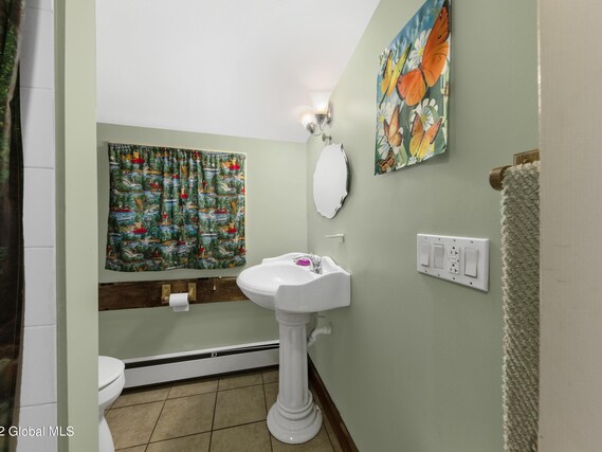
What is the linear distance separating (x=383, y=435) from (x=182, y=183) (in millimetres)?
1945

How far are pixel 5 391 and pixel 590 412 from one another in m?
0.96

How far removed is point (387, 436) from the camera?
0.90m

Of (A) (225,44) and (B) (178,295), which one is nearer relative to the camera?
(A) (225,44)

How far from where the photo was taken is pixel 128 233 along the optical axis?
1.80 metres

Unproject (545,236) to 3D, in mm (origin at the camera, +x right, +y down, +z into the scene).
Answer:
(301, 13, 288)

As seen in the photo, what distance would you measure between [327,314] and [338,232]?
54cm

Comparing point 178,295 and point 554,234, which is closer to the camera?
point 554,234

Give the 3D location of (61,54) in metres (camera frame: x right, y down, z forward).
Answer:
(-0.59, -0.42, 0.60)

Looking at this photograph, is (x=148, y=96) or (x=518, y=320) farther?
(x=148, y=96)

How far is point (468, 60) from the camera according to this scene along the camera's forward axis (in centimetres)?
56

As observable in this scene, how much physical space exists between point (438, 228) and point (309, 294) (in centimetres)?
70

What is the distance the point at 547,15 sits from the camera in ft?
0.93

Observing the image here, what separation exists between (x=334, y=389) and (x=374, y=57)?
1.73 metres

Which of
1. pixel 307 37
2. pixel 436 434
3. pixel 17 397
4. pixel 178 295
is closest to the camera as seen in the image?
pixel 17 397

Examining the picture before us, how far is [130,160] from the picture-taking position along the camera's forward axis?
180cm

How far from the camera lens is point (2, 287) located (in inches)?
20.0

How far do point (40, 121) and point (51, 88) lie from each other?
3.3 inches

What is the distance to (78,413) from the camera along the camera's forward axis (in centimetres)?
64

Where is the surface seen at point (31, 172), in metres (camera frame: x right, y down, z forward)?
(-0.63, -0.13, 0.57)

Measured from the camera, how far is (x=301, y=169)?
214cm

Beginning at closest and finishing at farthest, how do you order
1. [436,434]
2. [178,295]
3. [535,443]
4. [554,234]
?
1. [554,234]
2. [535,443]
3. [436,434]
4. [178,295]

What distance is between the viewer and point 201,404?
5.37 ft
